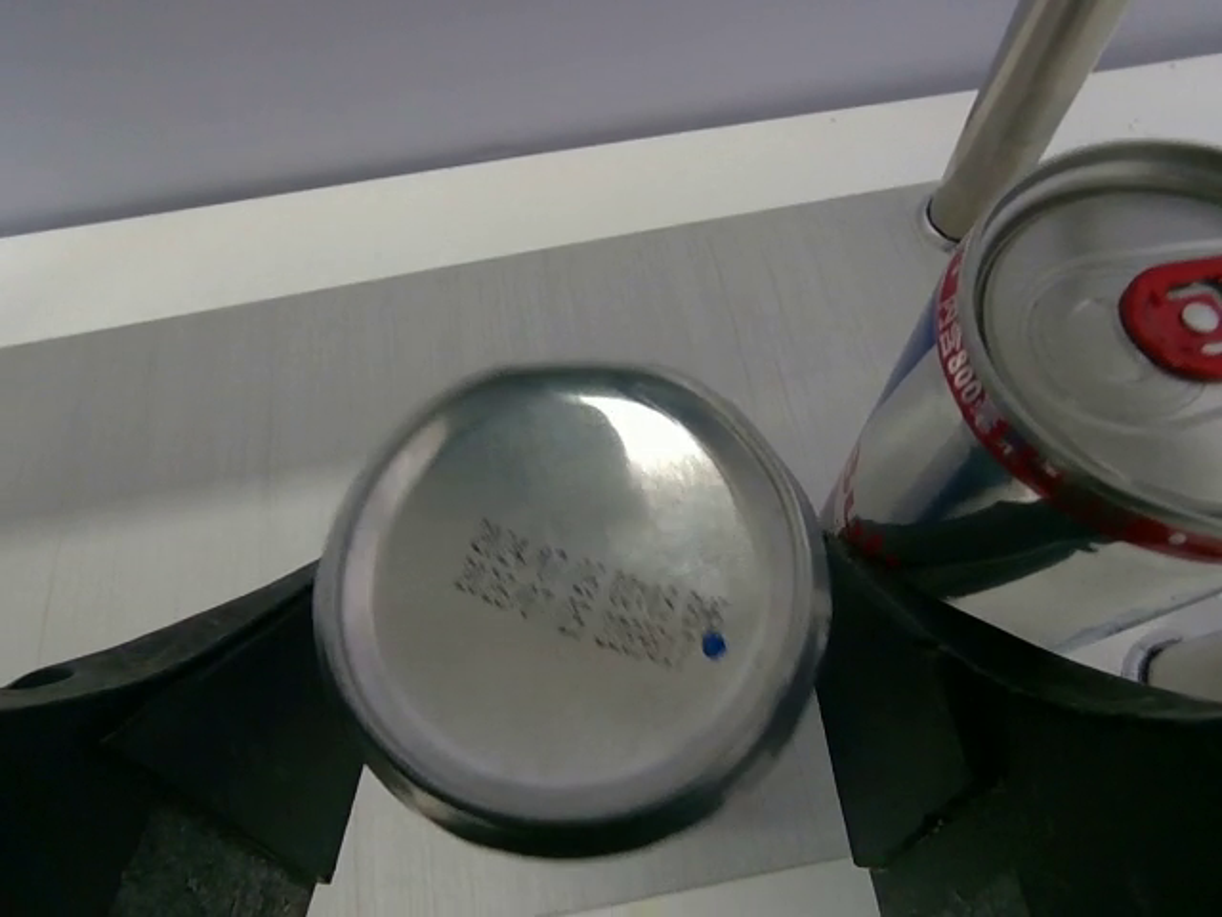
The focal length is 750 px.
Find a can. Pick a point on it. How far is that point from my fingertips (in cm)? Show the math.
Where the fingertips would meet: pixel (600, 548), depth ≈ 14.9 cm
Can: pixel (575, 606), depth ≈ 7.3 cm
Ahead = object depth − fingertip depth = 7.3 − 14.9 = -7.6 cm
Right of the fingertips ≈ 0.0 cm
Down from the fingertips ≈ -0.4 cm
Total distance = √(ahead² + right² + down²) = √((-7.6)² + 0.0² + (-0.4)²) = 7.6 cm
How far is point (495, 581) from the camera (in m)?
0.075
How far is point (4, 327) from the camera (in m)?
0.326
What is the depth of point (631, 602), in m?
0.073
